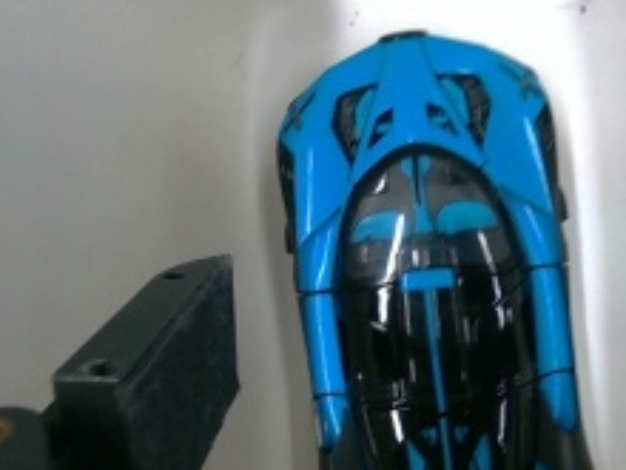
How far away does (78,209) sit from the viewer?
19.8 centimetres

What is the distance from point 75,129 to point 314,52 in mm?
78

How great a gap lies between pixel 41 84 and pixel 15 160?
0.025 meters

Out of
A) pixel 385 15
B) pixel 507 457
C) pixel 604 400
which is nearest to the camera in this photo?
pixel 507 457

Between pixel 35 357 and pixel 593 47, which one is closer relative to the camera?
pixel 593 47

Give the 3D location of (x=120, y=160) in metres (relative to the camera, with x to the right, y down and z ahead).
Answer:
(-0.057, -0.022, 0.196)

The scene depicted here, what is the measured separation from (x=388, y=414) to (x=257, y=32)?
118 mm

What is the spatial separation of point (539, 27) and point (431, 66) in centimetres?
4.5

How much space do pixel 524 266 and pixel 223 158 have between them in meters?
0.096

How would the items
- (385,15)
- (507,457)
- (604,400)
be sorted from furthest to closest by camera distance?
1. (385,15)
2. (604,400)
3. (507,457)

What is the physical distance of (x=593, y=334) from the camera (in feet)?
0.523

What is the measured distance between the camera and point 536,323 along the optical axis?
5.35 inches

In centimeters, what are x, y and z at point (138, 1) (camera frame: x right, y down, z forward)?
(-5.3, -7.2, 19.8)

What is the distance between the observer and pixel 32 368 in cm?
19.8

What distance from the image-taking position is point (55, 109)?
20.2 centimetres

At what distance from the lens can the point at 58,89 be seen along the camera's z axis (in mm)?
202

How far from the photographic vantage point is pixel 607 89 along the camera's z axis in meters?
0.164

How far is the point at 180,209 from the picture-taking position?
19.1 cm

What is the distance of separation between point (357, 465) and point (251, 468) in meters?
0.051

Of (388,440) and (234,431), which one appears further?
(234,431)

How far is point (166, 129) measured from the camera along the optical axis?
0.635ft

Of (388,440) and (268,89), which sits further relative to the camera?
(268,89)

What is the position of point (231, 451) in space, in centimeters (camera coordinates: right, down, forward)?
(-2.3, 6.3, 18.3)
